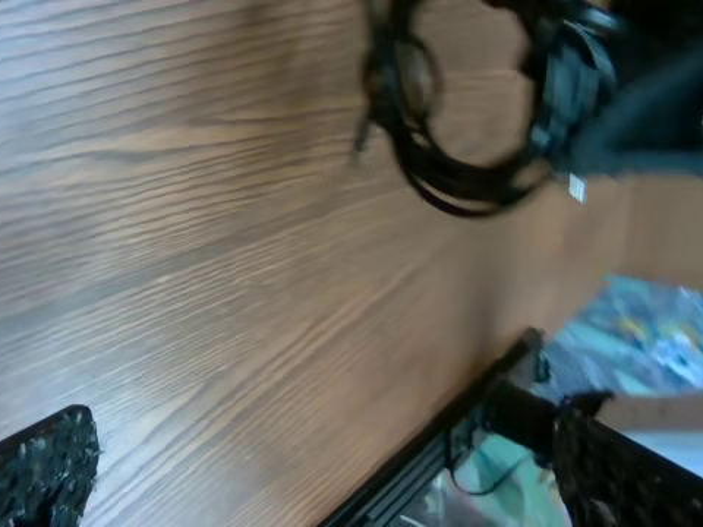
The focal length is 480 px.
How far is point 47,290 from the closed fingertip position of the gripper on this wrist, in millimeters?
203

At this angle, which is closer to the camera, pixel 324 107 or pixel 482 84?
pixel 324 107

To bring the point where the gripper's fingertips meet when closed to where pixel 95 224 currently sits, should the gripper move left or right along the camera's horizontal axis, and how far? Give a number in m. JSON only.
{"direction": "left", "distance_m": 0.129}

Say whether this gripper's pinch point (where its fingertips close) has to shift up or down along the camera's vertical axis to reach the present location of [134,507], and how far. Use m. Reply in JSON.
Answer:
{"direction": "down", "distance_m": 0.121}

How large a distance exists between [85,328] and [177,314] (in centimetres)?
5.3

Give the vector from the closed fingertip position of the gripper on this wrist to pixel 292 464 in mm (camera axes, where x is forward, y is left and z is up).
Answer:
(297, 45, -133)

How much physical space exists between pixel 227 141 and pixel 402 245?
0.656ft

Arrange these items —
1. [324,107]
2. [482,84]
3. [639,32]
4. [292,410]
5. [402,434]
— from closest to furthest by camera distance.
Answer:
[639,32], [324,107], [292,410], [482,84], [402,434]

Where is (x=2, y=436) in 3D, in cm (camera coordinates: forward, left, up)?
(23.0, 17.6, -8.8)

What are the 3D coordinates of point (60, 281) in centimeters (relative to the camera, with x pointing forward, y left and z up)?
(23.6, 14.9, -0.9)

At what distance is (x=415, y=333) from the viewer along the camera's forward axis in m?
0.483

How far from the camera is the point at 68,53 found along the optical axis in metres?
0.217

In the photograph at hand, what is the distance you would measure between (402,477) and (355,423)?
0.098 meters

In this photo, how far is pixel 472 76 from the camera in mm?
458

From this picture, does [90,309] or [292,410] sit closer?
[90,309]

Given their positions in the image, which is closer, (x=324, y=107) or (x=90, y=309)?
(x=90, y=309)

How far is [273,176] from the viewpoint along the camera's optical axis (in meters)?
0.317

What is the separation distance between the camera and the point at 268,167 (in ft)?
1.028

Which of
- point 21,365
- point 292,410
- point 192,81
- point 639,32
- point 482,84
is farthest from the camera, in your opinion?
point 482,84

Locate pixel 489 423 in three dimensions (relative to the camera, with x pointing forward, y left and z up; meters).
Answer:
(0.576, -0.165, -0.192)

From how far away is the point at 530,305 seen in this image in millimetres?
680

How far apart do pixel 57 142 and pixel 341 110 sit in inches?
7.58

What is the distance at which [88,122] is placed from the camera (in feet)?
0.752

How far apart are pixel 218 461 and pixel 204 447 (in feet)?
0.067

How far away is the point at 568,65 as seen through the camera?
18.2 centimetres

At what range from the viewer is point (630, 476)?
0.242ft

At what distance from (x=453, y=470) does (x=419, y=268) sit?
0.256 m
